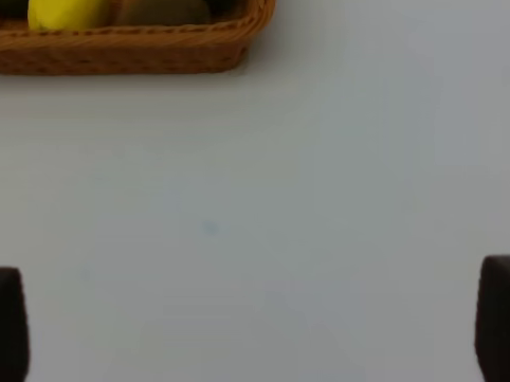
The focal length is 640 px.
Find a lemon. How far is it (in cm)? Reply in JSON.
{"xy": [69, 0], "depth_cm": 56.0}
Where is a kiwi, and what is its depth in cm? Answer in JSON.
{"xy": [159, 6], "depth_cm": 54.7}
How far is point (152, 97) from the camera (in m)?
0.548
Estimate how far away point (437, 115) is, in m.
0.503
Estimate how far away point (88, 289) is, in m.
0.425
